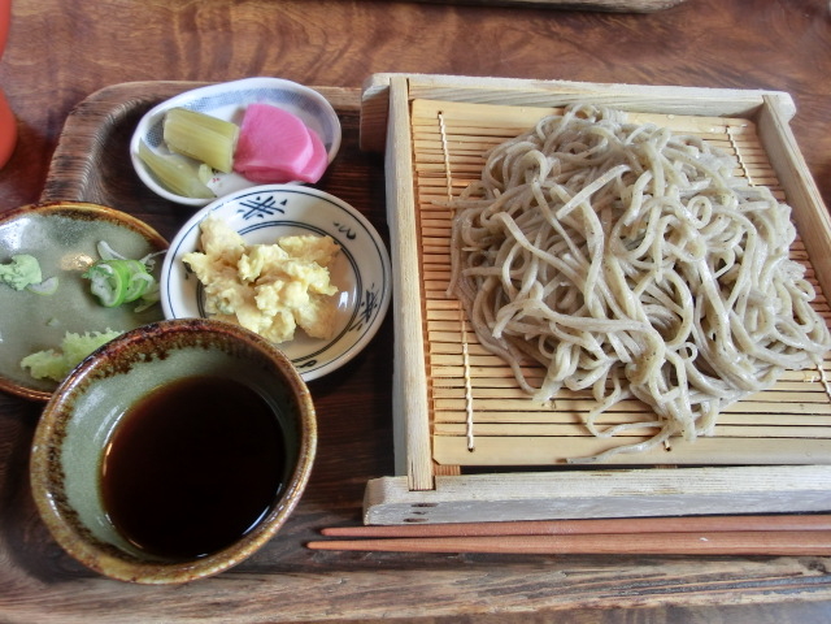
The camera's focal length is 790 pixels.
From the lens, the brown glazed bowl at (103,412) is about 276 millimeters away.
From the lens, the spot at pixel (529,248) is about 316 millimeters away.
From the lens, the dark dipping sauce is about 288 millimeters away.
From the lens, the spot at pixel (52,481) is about 249 millimeters away.
